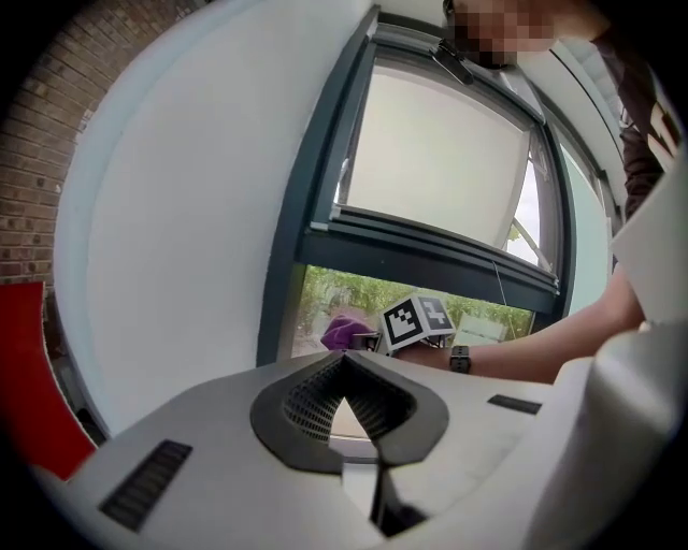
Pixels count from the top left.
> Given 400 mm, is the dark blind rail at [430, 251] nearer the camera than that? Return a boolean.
True
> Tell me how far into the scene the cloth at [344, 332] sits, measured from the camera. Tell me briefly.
Around 333 mm.
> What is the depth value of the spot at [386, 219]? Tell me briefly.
Estimated at 269 mm.
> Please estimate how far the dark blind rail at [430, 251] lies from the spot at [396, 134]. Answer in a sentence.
The distance is about 516 mm.
